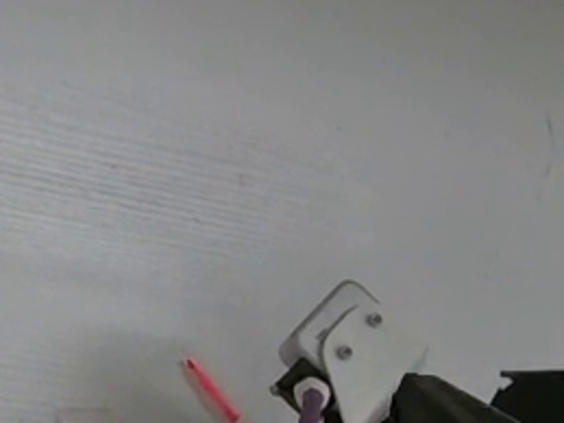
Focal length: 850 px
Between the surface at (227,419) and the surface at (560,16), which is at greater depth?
The surface at (560,16)
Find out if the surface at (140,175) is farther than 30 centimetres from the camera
Yes
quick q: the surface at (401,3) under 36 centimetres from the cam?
No
